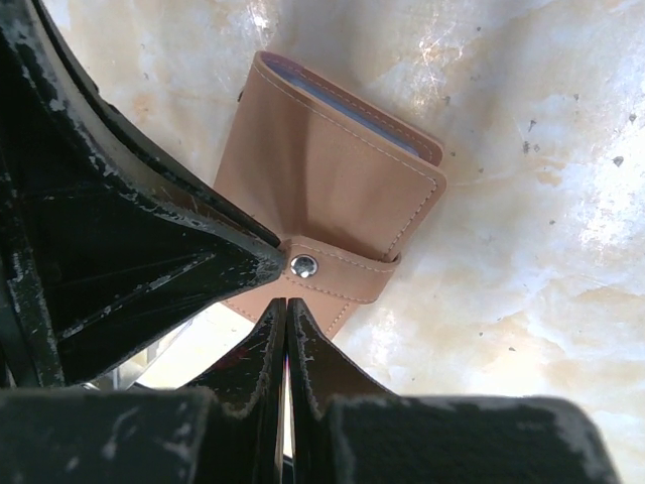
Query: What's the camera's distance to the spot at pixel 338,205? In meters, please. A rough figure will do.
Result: roughly 0.15 metres
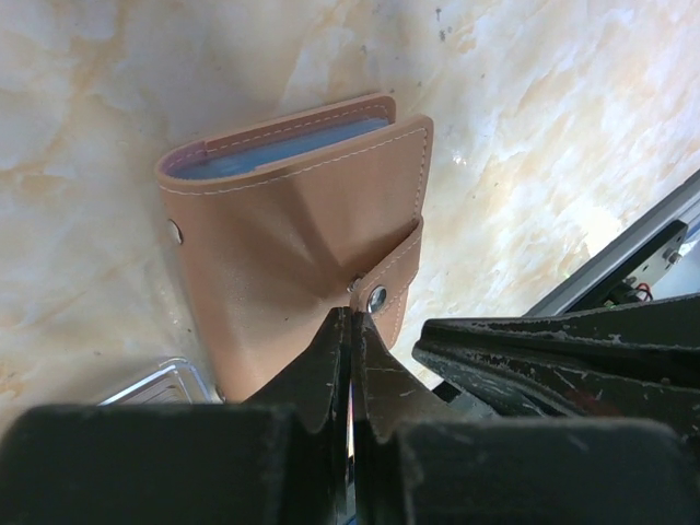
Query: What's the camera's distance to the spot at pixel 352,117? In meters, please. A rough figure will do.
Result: roughly 0.14 metres
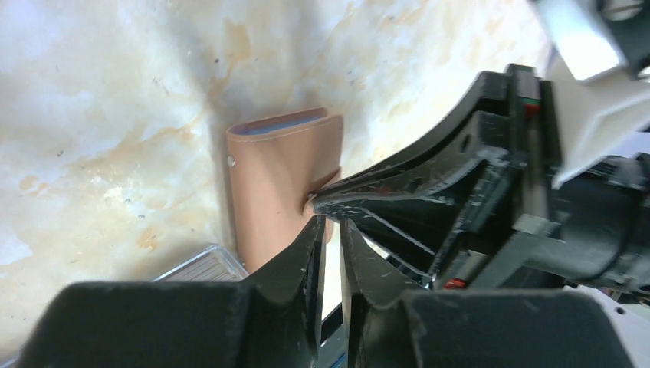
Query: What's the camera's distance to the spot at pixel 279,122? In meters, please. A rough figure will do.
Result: roughly 0.19 metres
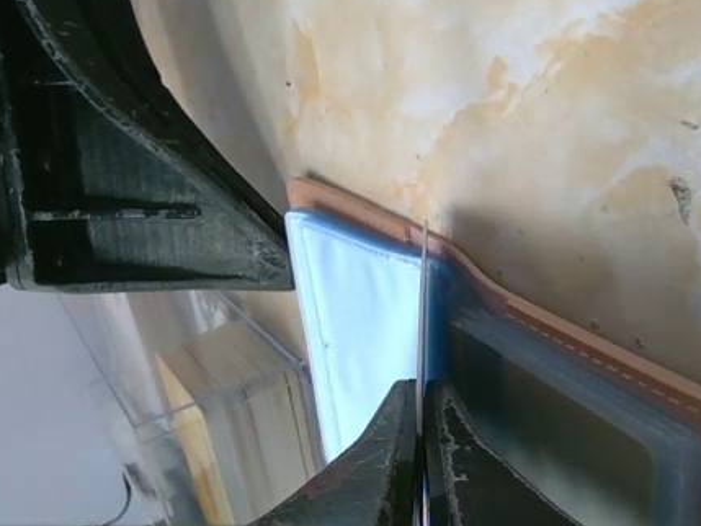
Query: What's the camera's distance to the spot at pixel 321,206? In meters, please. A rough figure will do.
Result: roughly 0.20 metres
